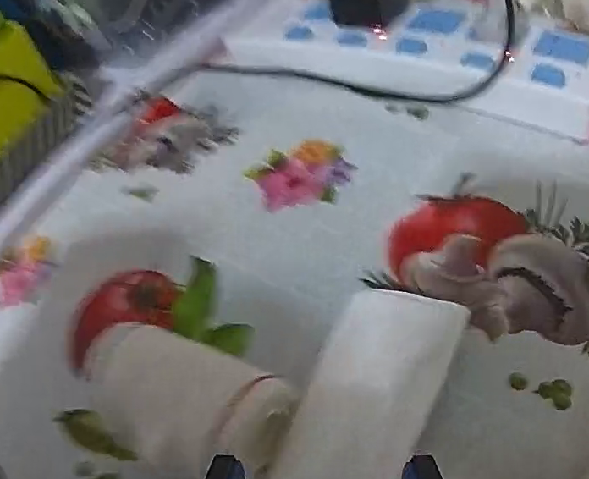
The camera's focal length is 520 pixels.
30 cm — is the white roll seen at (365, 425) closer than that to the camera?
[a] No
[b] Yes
[b] Yes
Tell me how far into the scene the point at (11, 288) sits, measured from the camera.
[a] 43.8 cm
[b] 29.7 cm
[b] 29.7 cm
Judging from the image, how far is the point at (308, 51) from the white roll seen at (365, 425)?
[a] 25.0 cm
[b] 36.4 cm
[a] 25.0 cm
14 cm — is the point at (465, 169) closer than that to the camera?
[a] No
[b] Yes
[a] No
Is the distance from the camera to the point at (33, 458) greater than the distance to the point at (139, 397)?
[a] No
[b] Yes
[b] Yes
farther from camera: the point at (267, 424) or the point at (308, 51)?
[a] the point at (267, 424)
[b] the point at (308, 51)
[b] the point at (308, 51)
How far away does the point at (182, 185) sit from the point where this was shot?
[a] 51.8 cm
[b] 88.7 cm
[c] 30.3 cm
[c] 30.3 cm
